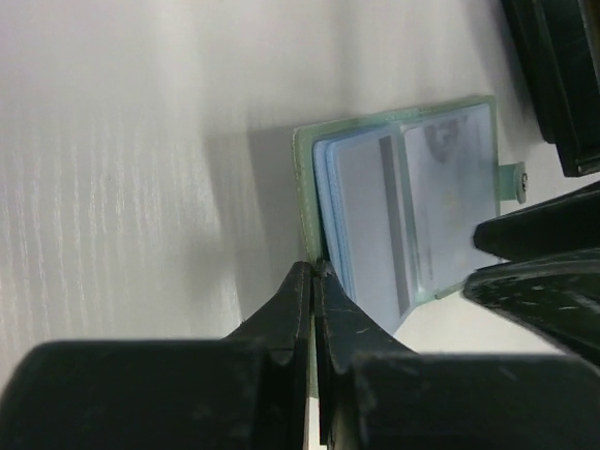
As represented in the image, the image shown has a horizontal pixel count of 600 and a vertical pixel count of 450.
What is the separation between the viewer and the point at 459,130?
20.8cm

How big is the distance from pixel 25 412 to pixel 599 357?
173mm

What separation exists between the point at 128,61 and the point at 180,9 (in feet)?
0.09

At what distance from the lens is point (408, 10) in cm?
19.3

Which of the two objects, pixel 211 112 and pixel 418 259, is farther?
pixel 418 259

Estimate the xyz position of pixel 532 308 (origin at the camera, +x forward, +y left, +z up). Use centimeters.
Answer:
(14.8, -8.7, -3.1)

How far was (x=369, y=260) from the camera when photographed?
0.541 feet

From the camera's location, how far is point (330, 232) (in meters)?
0.14

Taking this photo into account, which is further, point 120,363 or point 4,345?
point 4,345

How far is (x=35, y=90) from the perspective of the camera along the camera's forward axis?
12.7 centimetres

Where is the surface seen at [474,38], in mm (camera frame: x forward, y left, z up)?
(216, -96, 102)

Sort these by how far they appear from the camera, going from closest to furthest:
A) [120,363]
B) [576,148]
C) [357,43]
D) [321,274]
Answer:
[120,363], [321,274], [357,43], [576,148]

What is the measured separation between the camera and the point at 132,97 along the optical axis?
141mm

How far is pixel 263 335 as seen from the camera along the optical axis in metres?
0.08

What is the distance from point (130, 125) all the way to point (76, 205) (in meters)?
0.03

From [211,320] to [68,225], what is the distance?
6.3cm

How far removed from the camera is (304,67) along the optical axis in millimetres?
170

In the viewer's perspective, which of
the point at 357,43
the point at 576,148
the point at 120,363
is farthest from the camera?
the point at 576,148

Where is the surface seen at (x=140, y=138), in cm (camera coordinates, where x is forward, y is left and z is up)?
(14.4, 5.7, 3.1)

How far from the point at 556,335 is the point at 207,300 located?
13.5 centimetres

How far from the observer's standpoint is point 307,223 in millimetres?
142

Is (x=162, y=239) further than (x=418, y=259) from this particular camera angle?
No

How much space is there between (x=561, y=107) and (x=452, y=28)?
0.247ft
